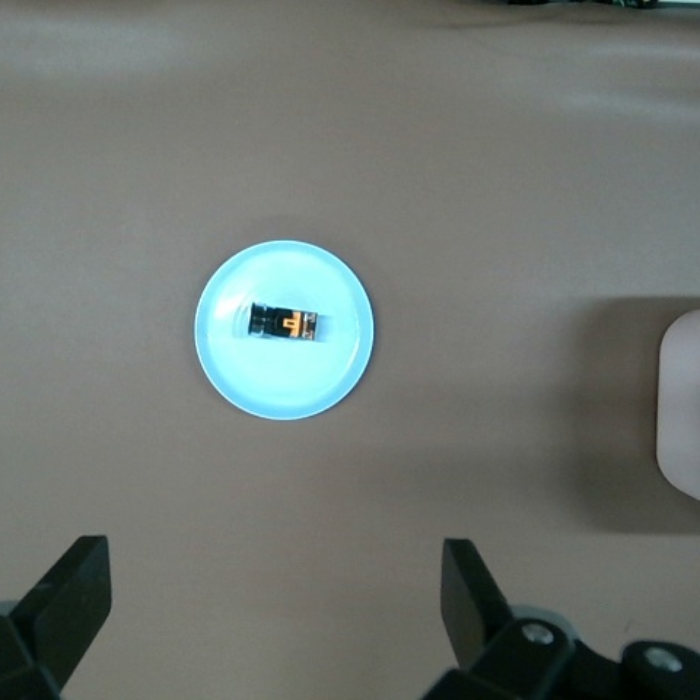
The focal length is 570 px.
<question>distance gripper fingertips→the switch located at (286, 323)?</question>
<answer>41.7 centimetres.</answer>
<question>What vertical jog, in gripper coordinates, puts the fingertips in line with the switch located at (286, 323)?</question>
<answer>6.0 centimetres up.</answer>
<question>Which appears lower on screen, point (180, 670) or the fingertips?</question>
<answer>Point (180, 670).</answer>
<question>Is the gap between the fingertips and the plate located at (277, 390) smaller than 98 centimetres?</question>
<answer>Yep.</answer>
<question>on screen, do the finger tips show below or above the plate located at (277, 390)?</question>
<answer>Below.</answer>
